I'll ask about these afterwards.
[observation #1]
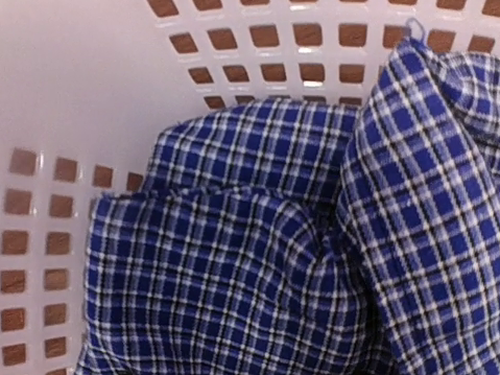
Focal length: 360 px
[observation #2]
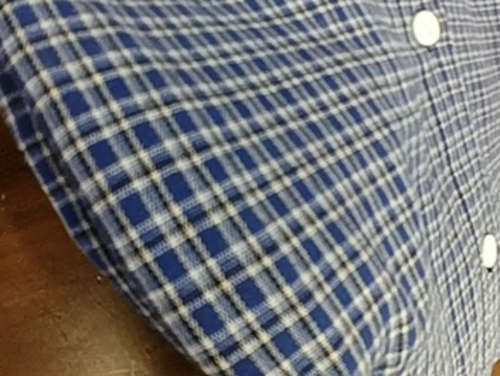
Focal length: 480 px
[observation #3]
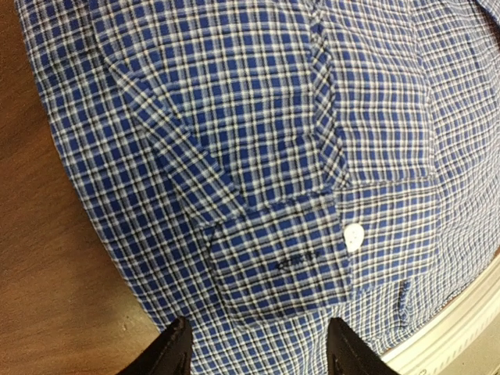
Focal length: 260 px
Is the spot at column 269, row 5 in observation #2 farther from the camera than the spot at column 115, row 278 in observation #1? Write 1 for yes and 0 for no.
1
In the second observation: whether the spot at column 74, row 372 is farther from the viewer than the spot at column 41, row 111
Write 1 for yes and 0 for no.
1
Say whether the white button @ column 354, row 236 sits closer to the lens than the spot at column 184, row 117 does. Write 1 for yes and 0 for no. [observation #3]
0
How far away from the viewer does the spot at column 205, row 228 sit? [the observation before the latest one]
79 millimeters
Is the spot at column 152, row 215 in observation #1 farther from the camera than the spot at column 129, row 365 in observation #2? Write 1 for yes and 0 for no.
0
